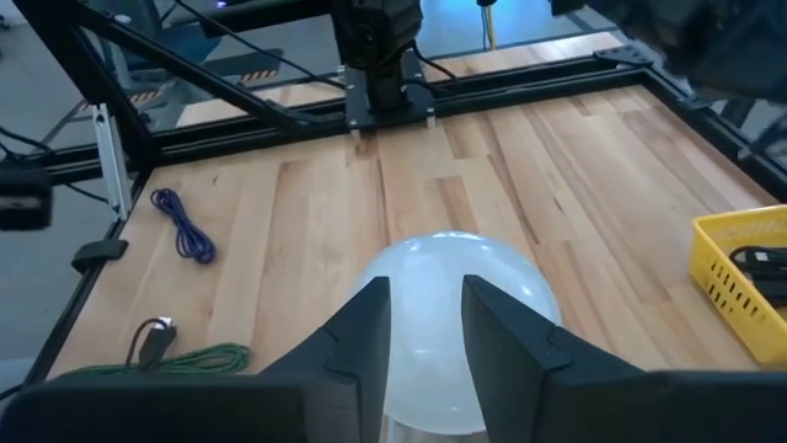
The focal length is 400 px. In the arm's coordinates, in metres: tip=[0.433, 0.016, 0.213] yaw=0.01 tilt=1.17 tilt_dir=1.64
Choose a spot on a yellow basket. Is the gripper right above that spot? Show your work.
Yellow basket: pixel (747, 228)
Going straight down, the gripper lands at: (438, 376)
Error right in the picture ≈ 0.261 m
Error up in the picture ≈ 0.165 m
Picture right, in the arm's axes = (cos(yaw), sin(yaw)) = (cos(0.01), sin(0.01)) = (1.000, 0.010)
Picture up, in the arm's axes = (-sin(yaw), cos(yaw)) = (-0.010, 1.000)
Move = error right × picture right + error up × picture up = 0.261 × (1.000, 0.010) + 0.165 × (-0.010, 1.000) = (0.259, 0.168) m
Goal = tip + move = (0.433, 0.016) + (0.259, 0.168) = (0.692, 0.184) m
Distance to move = √(0.259² + 0.168²) = 0.309 m
Lined up (within 0.02 m)? 0.309 ≥ 0.02, so no
